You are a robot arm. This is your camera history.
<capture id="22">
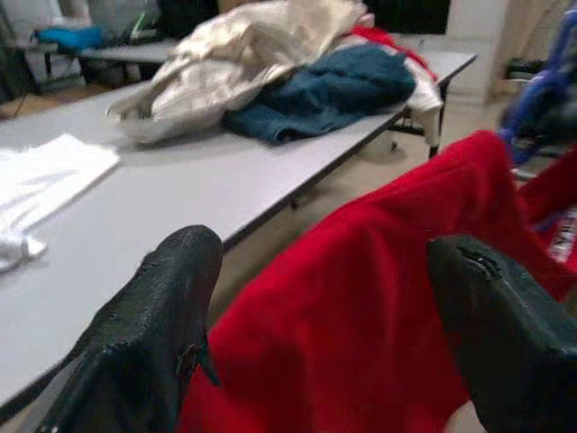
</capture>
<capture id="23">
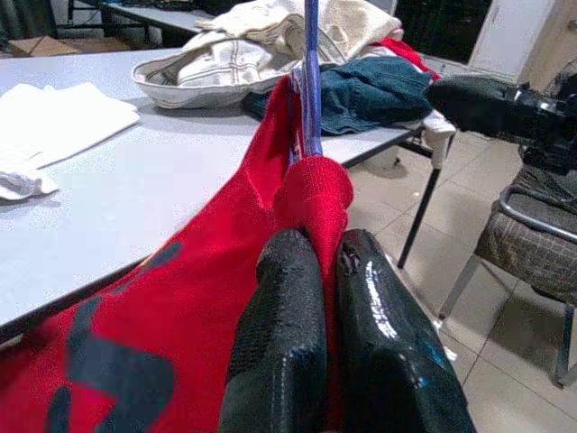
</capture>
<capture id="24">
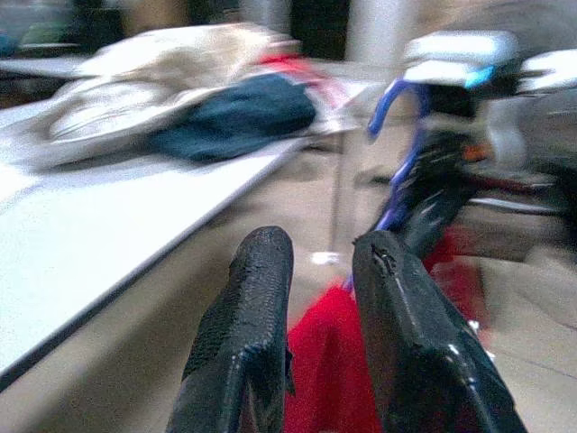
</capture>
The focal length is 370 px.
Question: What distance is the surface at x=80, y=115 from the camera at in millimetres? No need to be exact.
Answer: About 558 mm.

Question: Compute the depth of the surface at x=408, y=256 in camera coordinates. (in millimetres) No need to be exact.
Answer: 79 mm from the camera.

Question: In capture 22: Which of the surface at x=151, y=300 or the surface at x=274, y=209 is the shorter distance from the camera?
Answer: The surface at x=151, y=300 sits closer.

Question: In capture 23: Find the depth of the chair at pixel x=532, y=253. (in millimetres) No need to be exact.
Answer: About 1025 mm.

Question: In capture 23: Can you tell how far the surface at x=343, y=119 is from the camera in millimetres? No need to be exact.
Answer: Approximately 608 mm.

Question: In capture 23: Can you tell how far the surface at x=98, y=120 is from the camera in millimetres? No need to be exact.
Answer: About 516 mm from the camera.

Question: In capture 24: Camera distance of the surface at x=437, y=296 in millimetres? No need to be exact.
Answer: Around 68 mm.

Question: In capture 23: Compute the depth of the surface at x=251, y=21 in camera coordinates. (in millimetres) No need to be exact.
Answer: 660 mm.

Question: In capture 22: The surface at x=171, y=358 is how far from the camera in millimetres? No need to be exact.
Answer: Somewhere near 65 mm.

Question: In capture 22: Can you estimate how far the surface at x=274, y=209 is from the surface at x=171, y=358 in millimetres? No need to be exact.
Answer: roughly 368 mm

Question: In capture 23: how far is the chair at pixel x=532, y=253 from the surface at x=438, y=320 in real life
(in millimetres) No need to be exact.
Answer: About 447 mm.

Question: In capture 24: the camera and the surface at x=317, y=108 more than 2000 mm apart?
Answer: no

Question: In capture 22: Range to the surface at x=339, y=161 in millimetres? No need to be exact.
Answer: About 530 mm.

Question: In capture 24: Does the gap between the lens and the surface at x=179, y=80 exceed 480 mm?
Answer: yes

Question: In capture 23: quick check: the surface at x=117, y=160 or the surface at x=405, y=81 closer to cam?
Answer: Should be the surface at x=117, y=160.

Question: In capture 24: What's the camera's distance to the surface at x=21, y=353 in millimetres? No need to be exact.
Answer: I'd estimate 272 mm.

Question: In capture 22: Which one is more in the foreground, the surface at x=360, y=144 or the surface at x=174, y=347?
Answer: The surface at x=174, y=347 is the nearer one.

